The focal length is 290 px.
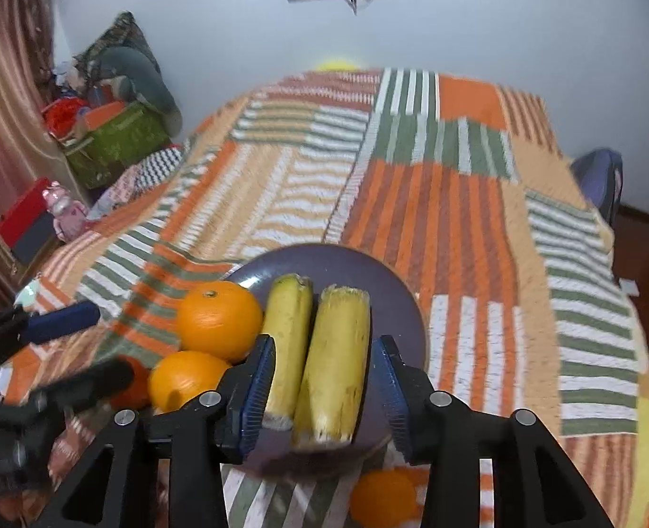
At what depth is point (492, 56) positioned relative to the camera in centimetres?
78.7

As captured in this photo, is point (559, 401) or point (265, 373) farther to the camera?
point (559, 401)

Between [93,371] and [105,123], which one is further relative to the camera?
[105,123]

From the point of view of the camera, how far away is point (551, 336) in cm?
17.6

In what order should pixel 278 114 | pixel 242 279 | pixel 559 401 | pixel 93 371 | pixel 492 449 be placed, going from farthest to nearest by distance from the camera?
pixel 278 114, pixel 242 279, pixel 559 401, pixel 93 371, pixel 492 449

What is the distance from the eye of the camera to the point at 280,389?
16.3cm

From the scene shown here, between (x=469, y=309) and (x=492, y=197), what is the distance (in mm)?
160

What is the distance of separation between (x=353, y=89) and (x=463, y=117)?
187 mm

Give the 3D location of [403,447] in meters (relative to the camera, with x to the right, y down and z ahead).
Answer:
(0.022, 0.050, 0.067)

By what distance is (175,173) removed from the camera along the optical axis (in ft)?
1.59

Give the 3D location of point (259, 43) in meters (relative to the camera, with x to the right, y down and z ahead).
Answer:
(-0.277, -0.948, 0.973)

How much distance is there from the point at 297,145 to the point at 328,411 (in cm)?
33.7

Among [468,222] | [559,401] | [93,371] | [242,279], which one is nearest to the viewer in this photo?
[93,371]

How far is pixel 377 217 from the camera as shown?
28.9 centimetres

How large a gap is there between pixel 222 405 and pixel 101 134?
4.816 feet

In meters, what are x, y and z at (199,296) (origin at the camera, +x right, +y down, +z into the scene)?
(-0.090, 0.023, 0.197)

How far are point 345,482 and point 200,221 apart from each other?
0.994 feet

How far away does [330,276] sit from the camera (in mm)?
240

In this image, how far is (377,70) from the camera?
463 millimetres

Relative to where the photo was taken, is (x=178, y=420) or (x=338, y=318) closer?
(x=178, y=420)

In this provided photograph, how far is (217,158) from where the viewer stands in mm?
373

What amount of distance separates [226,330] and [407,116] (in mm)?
387

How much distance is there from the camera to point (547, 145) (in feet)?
1.14
